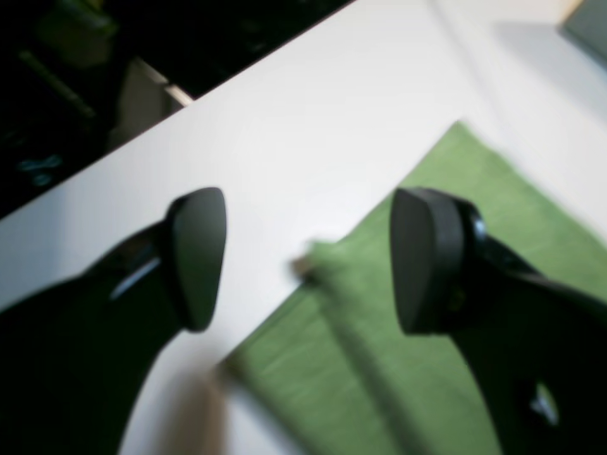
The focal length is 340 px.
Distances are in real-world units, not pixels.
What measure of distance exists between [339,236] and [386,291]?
55mm

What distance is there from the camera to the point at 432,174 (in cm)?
31.0

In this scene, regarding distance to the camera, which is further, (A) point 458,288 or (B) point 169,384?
(B) point 169,384

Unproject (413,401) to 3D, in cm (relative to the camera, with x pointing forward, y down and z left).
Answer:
(22.4, 11.5, -7.3)

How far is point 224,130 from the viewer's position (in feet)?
0.94

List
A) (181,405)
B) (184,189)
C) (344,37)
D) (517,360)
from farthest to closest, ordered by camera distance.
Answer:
(344,37), (184,189), (181,405), (517,360)

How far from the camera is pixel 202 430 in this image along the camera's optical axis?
19.7 cm

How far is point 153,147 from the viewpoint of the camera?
0.27m

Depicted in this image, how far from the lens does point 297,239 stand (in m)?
0.26

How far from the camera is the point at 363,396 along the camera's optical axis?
21.9 cm

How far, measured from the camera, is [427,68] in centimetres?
36.9

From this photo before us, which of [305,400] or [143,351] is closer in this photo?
[143,351]

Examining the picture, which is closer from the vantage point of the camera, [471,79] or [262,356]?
[262,356]

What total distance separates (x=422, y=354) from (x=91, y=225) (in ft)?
0.80

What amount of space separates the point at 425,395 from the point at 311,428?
0.262ft

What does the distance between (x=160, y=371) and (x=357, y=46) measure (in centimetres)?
34.8

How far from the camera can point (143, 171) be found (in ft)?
0.85

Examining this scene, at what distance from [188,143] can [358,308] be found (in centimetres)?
18.4

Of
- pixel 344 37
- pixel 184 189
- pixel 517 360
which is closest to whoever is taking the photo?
pixel 517 360

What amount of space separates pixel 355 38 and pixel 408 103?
0.310 ft

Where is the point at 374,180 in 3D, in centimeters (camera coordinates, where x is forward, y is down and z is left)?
(29.7, -4.1, -6.1)

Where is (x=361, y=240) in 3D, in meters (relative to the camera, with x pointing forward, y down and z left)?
(0.270, 0.010, -0.046)

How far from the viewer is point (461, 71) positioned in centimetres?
37.8
